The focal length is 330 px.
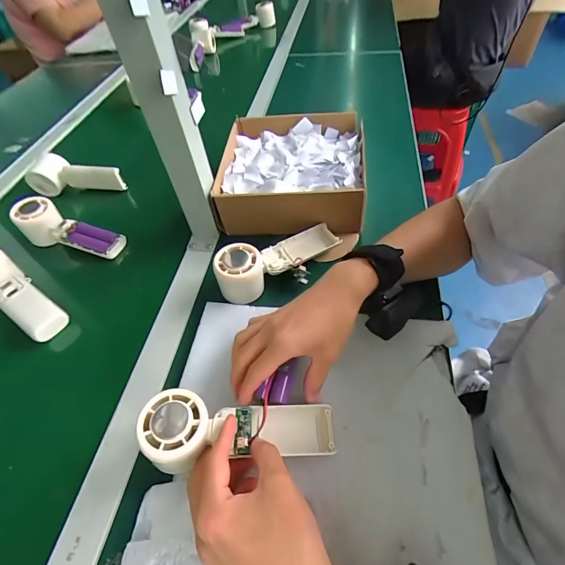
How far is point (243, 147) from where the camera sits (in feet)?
1.77

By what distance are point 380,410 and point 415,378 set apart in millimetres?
48

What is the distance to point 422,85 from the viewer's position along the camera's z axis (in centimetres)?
109.3

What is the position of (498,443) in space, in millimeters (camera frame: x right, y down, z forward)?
(210, 156, 324)

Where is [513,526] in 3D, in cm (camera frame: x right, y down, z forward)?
(22.4, 23.6, 32.3)

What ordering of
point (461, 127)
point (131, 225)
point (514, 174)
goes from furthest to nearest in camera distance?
point (461, 127) → point (131, 225) → point (514, 174)

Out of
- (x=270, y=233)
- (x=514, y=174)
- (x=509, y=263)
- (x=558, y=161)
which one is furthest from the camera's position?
(x=270, y=233)

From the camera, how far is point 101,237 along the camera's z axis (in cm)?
49.2

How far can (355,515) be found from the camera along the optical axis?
0.888 ft

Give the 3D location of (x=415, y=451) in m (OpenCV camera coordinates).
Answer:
(0.117, 0.148, 0.293)

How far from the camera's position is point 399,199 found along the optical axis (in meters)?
1.14

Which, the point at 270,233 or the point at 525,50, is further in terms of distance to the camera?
the point at 525,50

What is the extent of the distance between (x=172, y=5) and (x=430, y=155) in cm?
133.4

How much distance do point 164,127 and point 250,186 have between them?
0.13 meters

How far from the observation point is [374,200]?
111.8 centimetres

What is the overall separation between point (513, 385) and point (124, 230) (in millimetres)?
658

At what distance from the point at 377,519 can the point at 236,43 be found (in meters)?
1.31

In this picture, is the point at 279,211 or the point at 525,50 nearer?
the point at 279,211

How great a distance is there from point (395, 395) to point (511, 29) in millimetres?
1367

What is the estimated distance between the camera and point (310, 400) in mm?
319

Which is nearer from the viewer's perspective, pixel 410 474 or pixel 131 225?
pixel 410 474

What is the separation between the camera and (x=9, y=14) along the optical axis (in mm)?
1273

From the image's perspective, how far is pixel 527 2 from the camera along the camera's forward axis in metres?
1.00
